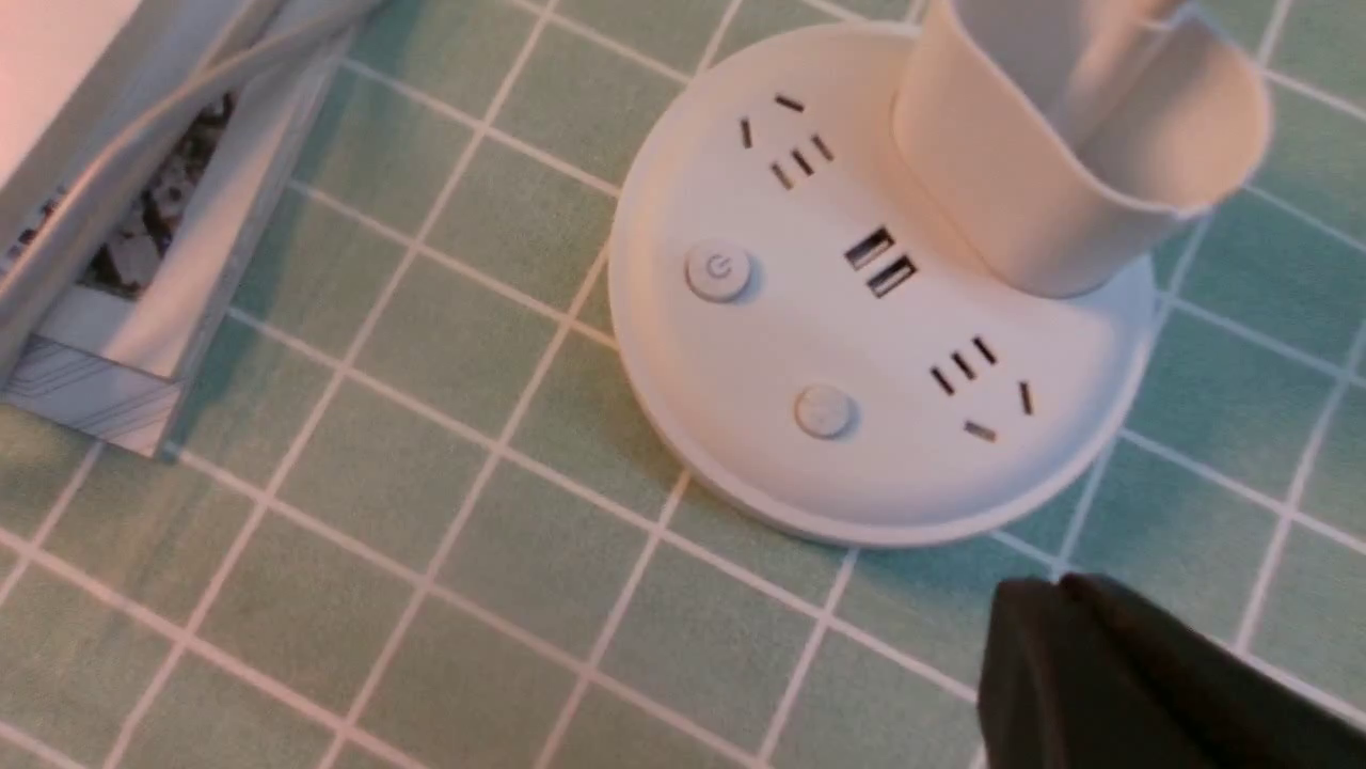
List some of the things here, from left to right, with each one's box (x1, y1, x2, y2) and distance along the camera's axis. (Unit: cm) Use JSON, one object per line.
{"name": "grey cable", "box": [0, 0, 386, 382], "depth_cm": 24.2}
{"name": "white round power strip", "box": [609, 23, 1156, 547], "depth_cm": 22.9}

